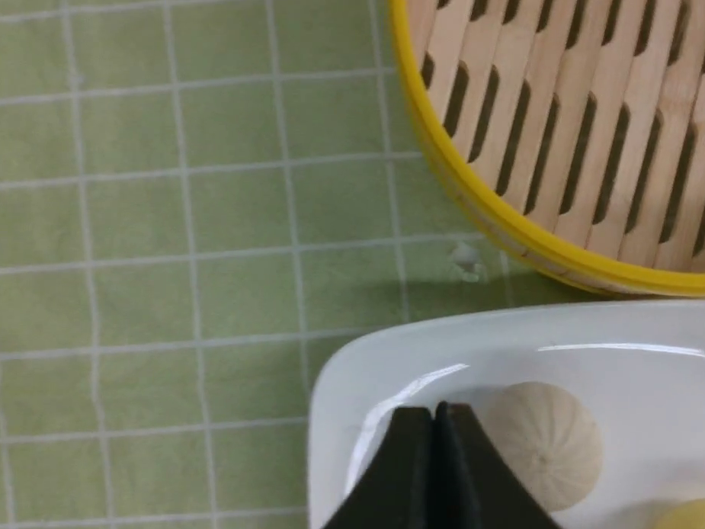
What's the camera's distance to the off-white bun located at (551, 443)? Round it. Answer in a sentence.
Answer:
The z-distance from the camera to the off-white bun located at (551, 443) is 26 cm.
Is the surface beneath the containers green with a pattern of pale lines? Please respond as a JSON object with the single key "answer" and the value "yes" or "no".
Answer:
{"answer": "yes"}
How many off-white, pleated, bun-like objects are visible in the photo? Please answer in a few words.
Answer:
One
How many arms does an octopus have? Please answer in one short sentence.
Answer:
An octopus has eight arms.
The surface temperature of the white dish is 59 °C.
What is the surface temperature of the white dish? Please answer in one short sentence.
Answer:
The surface temperature of the white dish is 59 °C.
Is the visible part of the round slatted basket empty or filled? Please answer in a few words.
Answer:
Empty
Find out if point (348, 236) is farther than 66 cm from the camera
True or false?
Answer:
false
